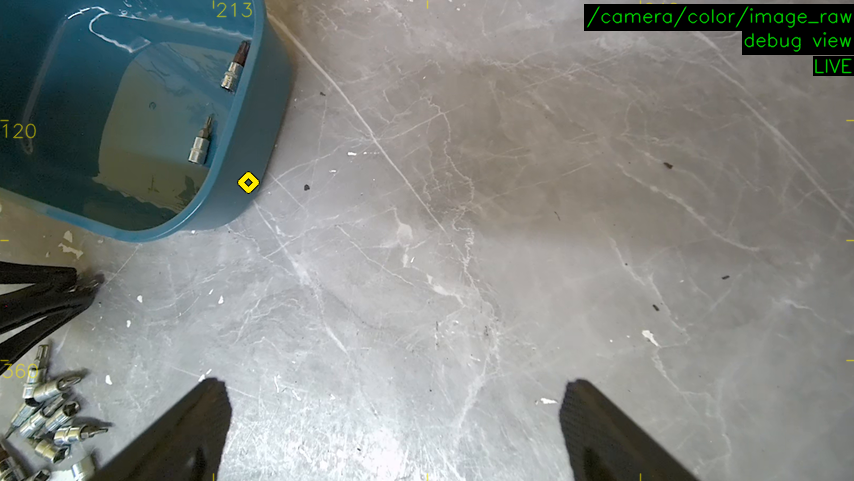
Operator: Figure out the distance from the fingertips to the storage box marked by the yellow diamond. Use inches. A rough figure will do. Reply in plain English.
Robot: I estimate 7 inches.
